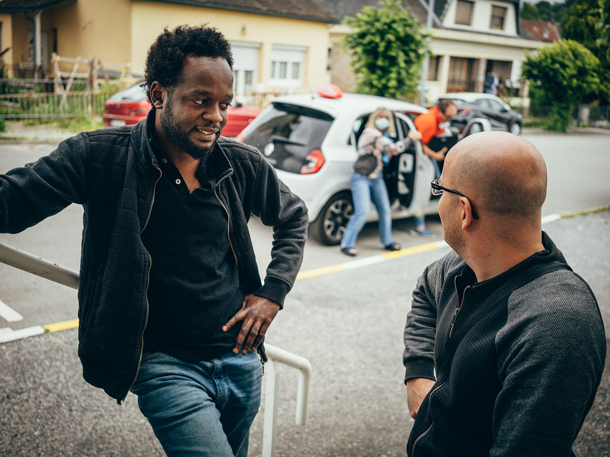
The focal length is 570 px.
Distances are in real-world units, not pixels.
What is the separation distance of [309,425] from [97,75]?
64.8ft

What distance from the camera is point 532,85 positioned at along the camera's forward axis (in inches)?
1140

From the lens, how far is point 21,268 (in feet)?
5.86

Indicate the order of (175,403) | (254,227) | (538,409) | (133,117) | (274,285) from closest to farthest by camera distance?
(538,409) → (175,403) → (274,285) → (254,227) → (133,117)

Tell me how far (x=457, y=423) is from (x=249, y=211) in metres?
1.07

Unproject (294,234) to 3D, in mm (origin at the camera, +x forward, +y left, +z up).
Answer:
(2283, 43, -22)

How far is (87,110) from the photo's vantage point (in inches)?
650

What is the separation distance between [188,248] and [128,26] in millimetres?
20298

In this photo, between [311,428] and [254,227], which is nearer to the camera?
[311,428]

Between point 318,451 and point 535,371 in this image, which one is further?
point 318,451

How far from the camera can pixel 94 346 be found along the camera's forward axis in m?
1.80

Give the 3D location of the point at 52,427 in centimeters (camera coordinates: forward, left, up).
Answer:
(308, 136, -107)

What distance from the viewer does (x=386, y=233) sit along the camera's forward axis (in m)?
6.91

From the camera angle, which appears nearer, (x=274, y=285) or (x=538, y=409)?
(x=538, y=409)

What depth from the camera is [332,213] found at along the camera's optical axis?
6.91 metres

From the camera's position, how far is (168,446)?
5.72ft

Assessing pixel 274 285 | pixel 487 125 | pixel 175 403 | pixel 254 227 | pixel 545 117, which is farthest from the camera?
pixel 545 117

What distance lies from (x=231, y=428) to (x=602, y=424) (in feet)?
8.62

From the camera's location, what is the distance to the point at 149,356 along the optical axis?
1.85 m

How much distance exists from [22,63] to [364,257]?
74.3 ft

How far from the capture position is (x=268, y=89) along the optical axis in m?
24.0

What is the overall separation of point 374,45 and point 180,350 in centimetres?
1972

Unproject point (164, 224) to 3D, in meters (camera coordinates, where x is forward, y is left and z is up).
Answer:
(1.85, 0.45, 0.01)
